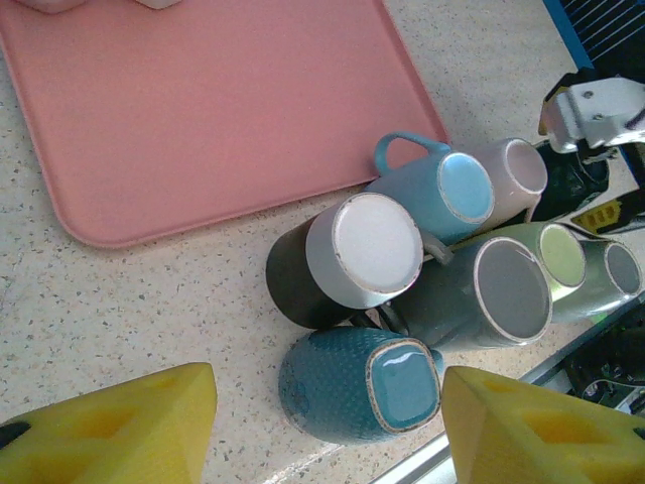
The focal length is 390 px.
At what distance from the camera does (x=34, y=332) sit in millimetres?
242

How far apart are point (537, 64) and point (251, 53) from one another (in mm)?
462

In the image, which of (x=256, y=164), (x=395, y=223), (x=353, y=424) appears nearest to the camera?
(x=353, y=424)

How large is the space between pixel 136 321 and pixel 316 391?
0.132 meters

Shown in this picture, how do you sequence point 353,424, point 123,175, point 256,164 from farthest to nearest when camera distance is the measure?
point 256,164 > point 123,175 > point 353,424

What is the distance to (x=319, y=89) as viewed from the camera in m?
0.392

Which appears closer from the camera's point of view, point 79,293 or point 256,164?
point 79,293

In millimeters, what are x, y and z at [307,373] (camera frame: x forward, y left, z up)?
(260, 10, -88)

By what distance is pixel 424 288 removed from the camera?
295 mm

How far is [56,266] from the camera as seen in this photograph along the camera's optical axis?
0.257 meters

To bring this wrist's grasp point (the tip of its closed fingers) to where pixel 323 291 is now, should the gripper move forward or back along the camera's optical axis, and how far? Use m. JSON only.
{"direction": "forward", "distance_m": 0.164}

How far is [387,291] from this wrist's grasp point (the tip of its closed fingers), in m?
0.151

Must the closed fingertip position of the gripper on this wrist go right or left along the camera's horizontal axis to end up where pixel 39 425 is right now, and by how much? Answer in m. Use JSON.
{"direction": "left", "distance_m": 0.047}

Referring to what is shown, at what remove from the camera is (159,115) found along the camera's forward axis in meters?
0.314

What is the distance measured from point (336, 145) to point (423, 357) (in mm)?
223

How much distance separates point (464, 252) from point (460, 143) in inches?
9.04

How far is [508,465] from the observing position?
6.2 cm

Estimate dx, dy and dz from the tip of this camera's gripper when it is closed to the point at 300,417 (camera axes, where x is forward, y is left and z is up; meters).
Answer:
(0.175, 0.016, -0.087)

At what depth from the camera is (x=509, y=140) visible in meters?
0.334

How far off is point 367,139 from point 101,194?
24.7 centimetres

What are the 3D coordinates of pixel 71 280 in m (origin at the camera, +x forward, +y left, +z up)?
(0.258, 0.167, -0.026)

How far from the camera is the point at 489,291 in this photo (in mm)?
259

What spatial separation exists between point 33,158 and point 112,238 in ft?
0.252

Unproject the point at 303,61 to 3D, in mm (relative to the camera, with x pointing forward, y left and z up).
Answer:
(393, 19, 181)

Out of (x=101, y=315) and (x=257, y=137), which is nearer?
(x=101, y=315)

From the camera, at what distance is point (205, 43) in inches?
13.81
